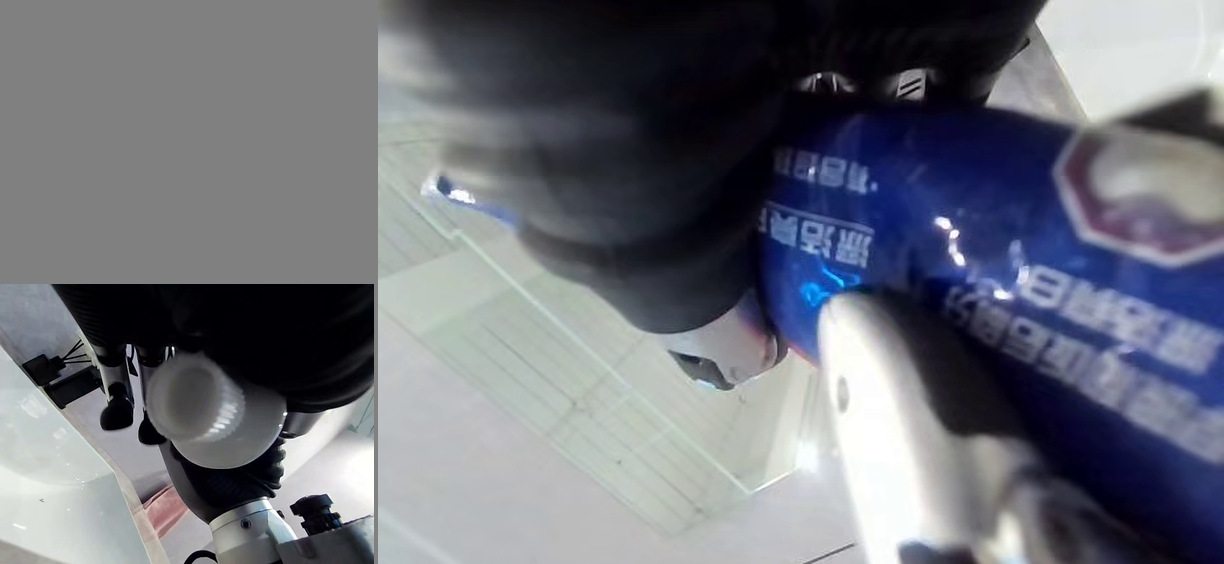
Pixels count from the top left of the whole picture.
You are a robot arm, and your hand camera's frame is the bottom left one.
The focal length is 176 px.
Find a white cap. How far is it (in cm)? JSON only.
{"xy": [202, 415], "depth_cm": 6.4}
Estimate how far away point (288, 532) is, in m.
0.100
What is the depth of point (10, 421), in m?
0.268
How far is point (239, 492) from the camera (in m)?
0.110
